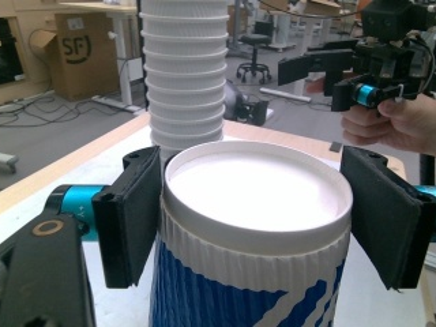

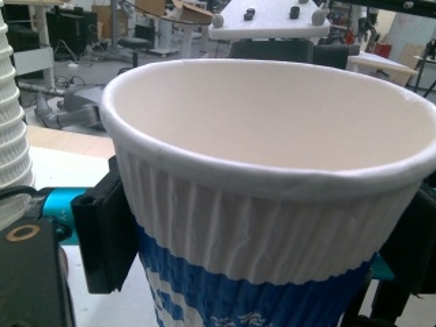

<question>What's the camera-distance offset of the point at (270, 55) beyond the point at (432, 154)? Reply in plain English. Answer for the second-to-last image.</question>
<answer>Close to 3618 mm.</answer>
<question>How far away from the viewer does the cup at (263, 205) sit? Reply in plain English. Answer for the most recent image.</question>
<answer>47 mm or so.</answer>
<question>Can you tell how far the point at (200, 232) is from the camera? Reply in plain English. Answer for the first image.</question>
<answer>Around 76 mm.</answer>
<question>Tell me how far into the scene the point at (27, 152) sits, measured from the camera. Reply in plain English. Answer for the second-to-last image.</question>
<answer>About 1723 mm from the camera.</answer>
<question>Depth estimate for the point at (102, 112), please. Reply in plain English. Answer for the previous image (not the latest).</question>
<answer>2262 mm, roughly.</answer>
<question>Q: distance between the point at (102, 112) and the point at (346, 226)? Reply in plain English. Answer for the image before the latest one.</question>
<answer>2397 mm</answer>
